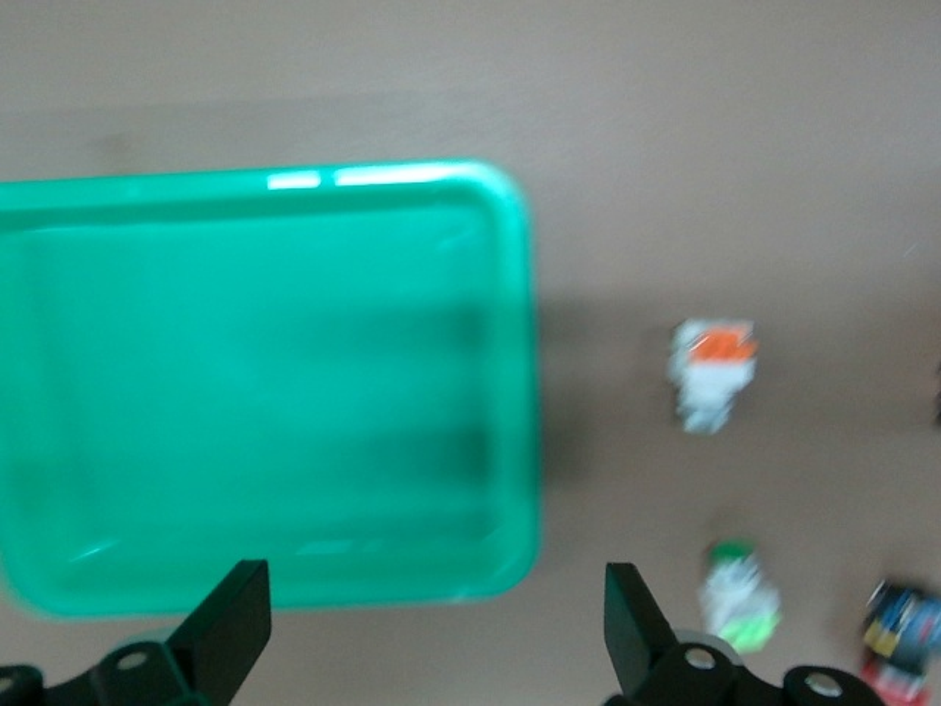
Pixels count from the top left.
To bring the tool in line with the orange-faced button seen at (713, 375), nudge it right.
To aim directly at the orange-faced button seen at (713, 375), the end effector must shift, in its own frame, up.
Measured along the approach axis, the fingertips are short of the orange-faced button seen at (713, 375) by 0.183m.
